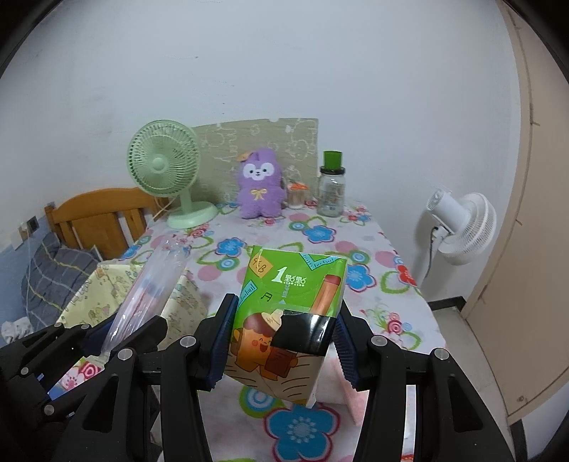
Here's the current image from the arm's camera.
Along the camera's viewing axis, the green tissue pack at pixel (295,306) is 3.8 in out.
Between the flowered tablecloth at pixel (384,256) and the spot at (255,94), the one that lies farther from the camera is the spot at (255,94).
The Euclidean distance from the green tissue pack at pixel (295,306) to the flowered tablecloth at pixel (384,256) measures 16.6 in.
The distance between the camera and the spot at (257,264) comes out to 4.5 in.
The 3D distance between the spot at (255,94) and the spot at (244,254) comes to 19.7 in.
